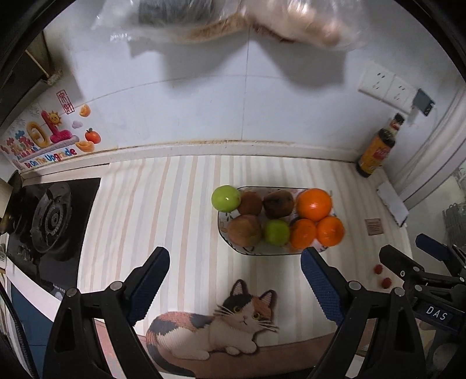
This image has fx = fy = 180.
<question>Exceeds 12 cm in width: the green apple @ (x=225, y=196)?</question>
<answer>No.</answer>
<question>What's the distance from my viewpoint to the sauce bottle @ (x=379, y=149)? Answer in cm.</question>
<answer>36.7 cm.</answer>
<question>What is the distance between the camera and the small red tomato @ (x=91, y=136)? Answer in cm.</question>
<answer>38.5 cm.</answer>
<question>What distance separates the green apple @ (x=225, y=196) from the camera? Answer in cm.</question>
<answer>33.6 cm.</answer>
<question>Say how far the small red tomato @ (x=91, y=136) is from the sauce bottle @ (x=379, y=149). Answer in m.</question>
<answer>0.840 m.</answer>
